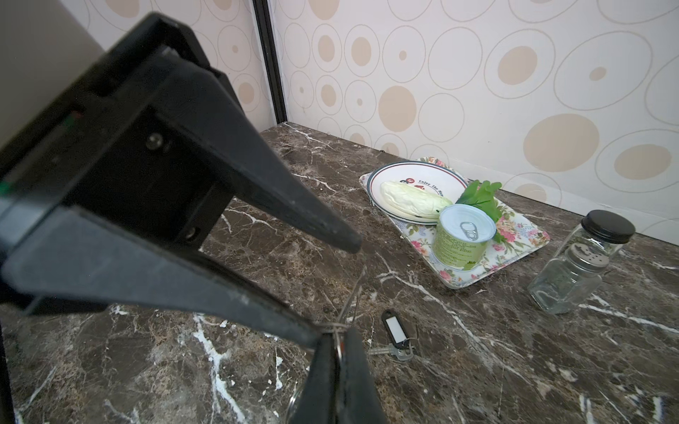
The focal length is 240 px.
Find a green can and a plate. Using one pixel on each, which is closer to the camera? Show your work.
Green can: at (465, 228), depth: about 33.7 cm
Plate: at (430, 177), depth: about 52.0 cm
Comparison: 33.7 < 52.0
Closer to the camera: green can
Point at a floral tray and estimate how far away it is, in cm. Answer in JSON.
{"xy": [524, 237], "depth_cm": 40.1}
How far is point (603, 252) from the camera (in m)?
0.267
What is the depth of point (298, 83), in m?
0.761
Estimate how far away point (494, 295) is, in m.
0.330
